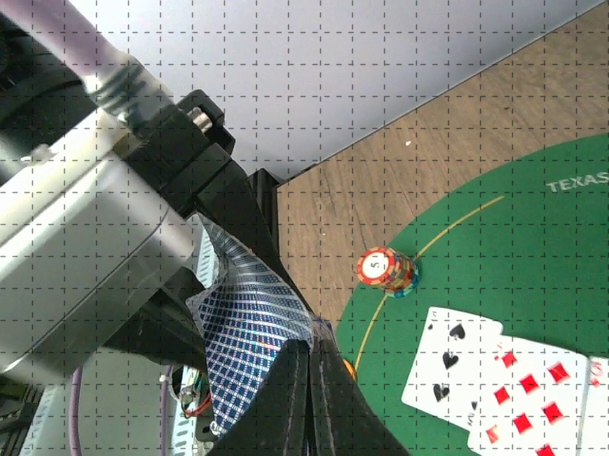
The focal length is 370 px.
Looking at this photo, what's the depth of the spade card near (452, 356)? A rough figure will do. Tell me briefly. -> Somewhere near 30 cm.
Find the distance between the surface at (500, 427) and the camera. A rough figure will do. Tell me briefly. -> About 25 cm.
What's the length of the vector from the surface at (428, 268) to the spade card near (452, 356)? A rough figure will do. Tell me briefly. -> Estimated: 9 cm.
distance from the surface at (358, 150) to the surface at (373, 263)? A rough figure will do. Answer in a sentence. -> It comes to 21 cm.
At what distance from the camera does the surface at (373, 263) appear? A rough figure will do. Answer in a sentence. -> It's roughly 36 cm from the lens.
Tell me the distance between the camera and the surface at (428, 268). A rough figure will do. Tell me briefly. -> About 36 cm from the camera.
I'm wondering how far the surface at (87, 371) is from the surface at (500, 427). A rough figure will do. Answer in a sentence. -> That's roughly 62 cm.
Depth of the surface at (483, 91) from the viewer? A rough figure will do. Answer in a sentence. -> I'd say 44 cm.
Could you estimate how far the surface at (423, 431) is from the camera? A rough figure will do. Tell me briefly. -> Around 29 cm.
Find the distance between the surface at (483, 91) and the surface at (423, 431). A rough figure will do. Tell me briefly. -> Approximately 37 cm.
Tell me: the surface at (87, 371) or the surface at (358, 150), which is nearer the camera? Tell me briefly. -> Looks like the surface at (358, 150).
